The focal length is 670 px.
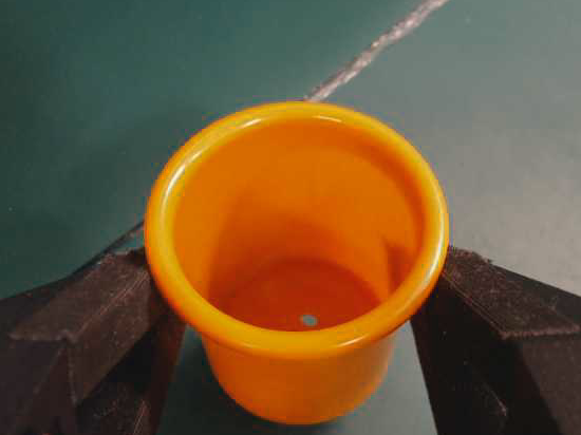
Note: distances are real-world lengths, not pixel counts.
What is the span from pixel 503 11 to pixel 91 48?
15.2cm

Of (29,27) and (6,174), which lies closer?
(6,174)

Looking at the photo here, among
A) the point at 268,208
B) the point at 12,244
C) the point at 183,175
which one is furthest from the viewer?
the point at 12,244

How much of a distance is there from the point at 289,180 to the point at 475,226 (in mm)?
72

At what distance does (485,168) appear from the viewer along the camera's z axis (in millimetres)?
213

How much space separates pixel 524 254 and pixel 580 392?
12.4 cm

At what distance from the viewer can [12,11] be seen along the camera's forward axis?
24.0cm

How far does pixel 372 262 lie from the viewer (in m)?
0.160

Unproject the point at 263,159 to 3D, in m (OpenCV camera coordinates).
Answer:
(-0.006, -0.013, 0.150)

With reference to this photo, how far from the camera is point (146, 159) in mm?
200

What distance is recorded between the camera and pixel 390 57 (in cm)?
23.6

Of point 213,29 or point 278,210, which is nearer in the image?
point 278,210

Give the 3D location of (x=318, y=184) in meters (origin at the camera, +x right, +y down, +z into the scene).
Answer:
(0.006, -0.008, 0.155)

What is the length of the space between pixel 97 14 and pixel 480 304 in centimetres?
18.7

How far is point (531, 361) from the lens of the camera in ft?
0.268

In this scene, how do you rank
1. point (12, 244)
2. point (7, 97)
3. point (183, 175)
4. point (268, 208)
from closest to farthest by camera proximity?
point (183, 175)
point (268, 208)
point (12, 244)
point (7, 97)

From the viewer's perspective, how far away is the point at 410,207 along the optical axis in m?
0.137

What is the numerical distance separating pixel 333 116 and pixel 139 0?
13.2 centimetres

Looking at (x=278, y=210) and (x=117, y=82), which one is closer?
(x=278, y=210)

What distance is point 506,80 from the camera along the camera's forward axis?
0.236 m

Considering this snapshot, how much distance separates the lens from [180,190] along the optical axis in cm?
13.3

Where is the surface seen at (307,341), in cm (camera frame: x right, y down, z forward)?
(0.3, 2.0, 11.0)

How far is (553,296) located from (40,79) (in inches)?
7.02
